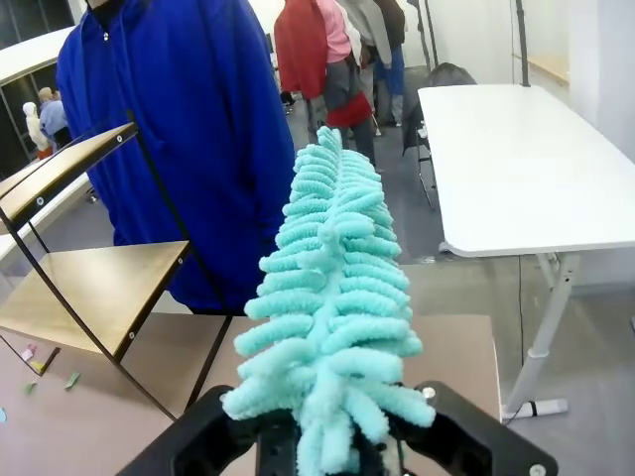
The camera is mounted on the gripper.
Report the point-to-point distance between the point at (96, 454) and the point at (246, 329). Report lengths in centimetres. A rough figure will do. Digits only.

32

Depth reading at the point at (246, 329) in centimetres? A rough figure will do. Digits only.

54

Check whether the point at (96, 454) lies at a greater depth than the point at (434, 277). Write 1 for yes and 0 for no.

0

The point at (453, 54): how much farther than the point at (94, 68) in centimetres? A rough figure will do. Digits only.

243

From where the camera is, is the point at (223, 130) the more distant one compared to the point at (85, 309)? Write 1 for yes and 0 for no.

1

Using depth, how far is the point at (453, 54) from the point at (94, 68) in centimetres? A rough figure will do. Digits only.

336

